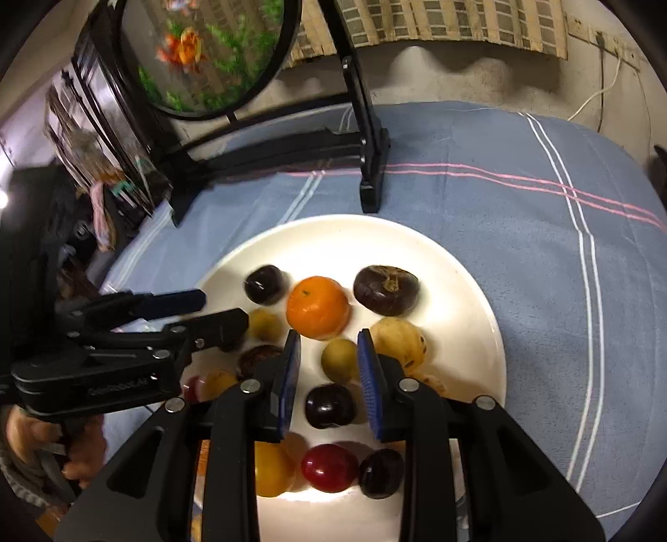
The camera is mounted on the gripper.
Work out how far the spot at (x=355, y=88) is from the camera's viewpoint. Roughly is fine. 0.20 metres
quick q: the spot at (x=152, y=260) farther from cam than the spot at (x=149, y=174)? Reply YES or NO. NO
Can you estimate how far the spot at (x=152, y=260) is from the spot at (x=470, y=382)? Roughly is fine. 0.44 metres
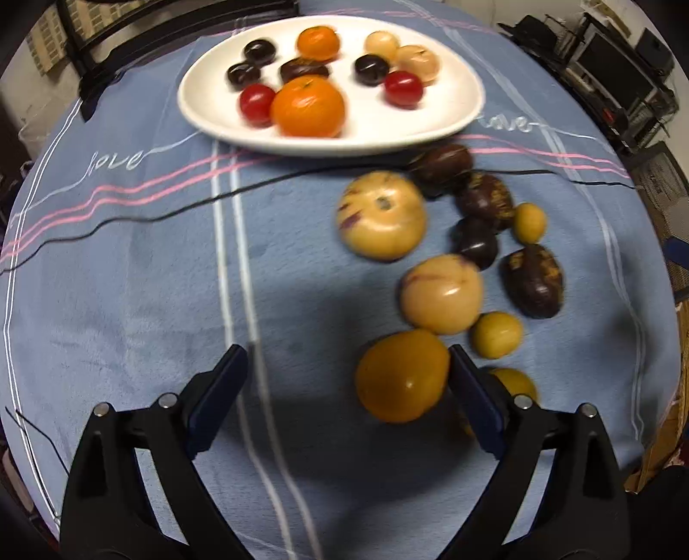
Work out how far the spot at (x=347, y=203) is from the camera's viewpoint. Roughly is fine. 0.12 metres
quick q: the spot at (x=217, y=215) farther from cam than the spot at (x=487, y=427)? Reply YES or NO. YES
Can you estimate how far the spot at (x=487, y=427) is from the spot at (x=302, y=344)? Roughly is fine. 0.09 metres
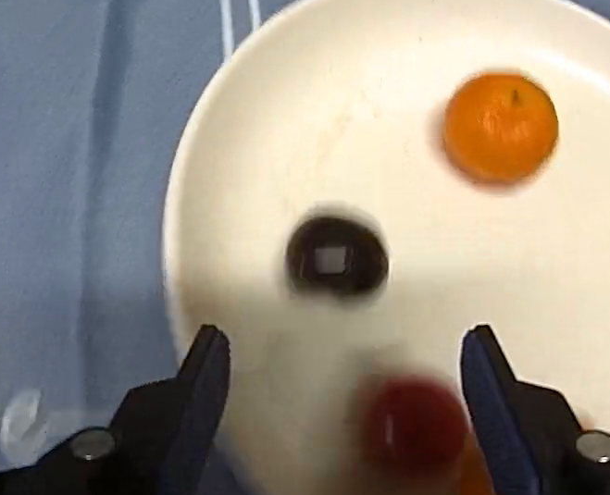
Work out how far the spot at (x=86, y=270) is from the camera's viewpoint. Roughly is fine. 0.18 metres
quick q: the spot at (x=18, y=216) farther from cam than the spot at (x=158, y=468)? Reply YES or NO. YES
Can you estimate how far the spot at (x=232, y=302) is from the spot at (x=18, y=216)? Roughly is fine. 0.09 metres
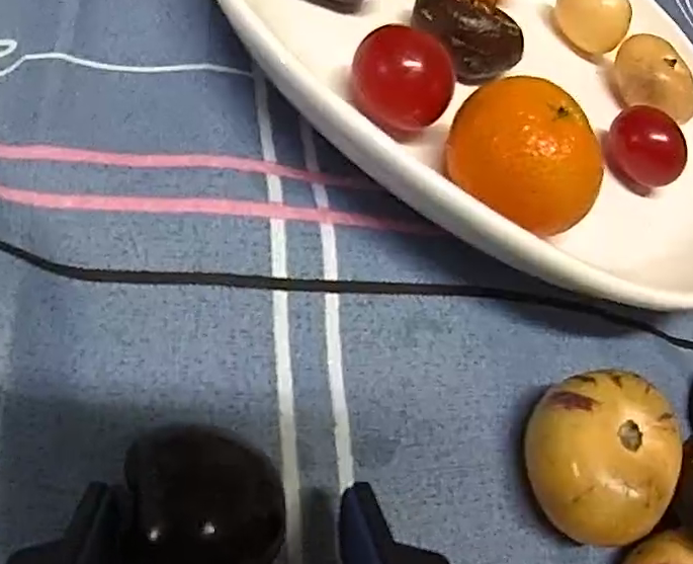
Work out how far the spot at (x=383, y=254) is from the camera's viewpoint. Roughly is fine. 0.17 metres
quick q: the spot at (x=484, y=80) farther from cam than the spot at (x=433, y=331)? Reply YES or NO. YES
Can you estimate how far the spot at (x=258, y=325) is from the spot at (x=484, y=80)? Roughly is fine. 0.13 metres
